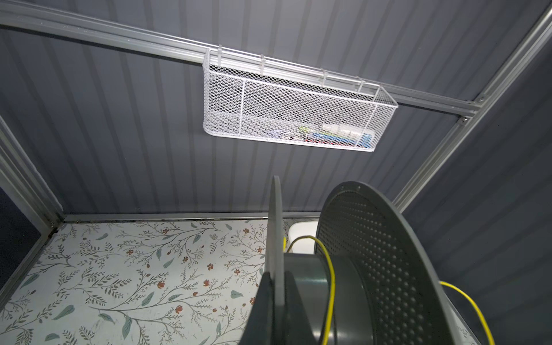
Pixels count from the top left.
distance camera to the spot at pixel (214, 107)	13.3 inches.
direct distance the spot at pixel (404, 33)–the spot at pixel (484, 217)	21.6 inches.
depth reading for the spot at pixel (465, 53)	19.3 inches.
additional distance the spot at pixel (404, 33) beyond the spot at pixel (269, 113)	3.1 inches.
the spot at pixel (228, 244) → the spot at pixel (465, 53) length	31.4 inches.
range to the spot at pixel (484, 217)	22.6 inches.
